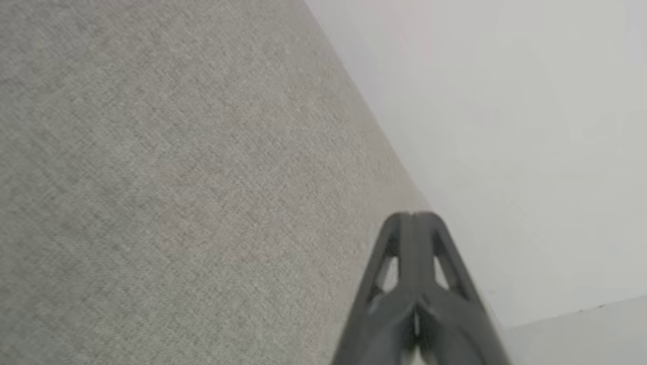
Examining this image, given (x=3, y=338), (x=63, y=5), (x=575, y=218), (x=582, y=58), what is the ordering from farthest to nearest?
(x=575, y=218), (x=582, y=58), (x=63, y=5), (x=3, y=338)

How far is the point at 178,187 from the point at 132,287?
0.04 metres

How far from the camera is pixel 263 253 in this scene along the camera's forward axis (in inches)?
9.28

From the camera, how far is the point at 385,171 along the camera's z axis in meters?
0.39

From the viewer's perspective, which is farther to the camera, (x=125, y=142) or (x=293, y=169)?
(x=293, y=169)

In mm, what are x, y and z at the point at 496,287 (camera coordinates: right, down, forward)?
(301, 187, 825)

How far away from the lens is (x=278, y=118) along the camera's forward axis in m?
0.29

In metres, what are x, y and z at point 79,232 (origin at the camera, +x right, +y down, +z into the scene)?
(-0.079, 0.016, 0.173)

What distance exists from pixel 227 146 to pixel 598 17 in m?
0.44

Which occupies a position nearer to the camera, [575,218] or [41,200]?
[41,200]

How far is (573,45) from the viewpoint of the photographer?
50.2 cm

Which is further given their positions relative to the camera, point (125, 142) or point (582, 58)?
point (582, 58)

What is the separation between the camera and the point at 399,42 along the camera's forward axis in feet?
1.88

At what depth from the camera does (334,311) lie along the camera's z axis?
0.873 feet

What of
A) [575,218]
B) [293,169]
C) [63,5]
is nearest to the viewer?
[63,5]

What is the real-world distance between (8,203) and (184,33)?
120mm

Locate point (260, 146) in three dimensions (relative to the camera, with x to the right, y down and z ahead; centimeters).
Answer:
(-3.4, -1.9, 26.3)

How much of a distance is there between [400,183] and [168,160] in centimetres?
24.0

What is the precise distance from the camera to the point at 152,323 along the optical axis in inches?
7.18

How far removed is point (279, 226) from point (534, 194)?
1.724ft

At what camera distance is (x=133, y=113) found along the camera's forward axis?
205 mm

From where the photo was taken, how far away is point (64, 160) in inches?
6.93

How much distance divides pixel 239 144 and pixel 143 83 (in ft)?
0.18
